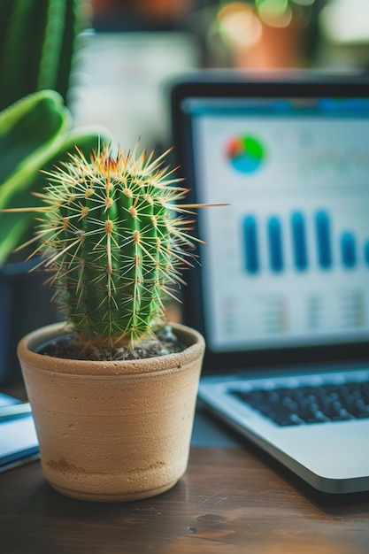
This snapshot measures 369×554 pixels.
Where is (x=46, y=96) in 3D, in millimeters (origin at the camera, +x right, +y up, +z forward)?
(-104, 136, 457)

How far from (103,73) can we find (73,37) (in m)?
1.68

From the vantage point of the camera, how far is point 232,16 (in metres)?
2.02

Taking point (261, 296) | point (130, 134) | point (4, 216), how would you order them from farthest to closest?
point (130, 134), point (261, 296), point (4, 216)

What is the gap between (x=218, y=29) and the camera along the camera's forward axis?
6.91 ft

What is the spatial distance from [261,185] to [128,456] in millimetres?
389

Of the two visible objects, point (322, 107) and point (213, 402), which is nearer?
point (213, 402)

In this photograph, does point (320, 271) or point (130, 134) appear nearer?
point (320, 271)

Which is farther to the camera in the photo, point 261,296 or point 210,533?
point 261,296

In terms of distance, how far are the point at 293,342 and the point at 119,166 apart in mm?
358

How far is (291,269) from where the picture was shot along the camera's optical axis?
686 millimetres

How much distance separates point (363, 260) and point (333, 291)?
2.1 inches

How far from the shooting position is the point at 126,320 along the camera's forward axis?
0.40 m

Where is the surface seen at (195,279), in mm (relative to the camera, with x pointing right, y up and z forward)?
(12, -2, 656)

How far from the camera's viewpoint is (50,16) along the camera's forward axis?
0.56 meters

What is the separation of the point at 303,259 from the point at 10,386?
0.35 metres

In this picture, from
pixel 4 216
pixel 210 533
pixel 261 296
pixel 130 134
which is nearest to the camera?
pixel 210 533

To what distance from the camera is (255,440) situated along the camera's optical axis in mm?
469

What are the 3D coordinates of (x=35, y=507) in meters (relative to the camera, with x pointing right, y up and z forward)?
(-0.10, -0.15, 0.39)

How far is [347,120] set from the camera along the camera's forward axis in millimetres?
708

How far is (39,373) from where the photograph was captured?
387mm

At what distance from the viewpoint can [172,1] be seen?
2441mm

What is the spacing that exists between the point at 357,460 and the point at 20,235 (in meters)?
0.36
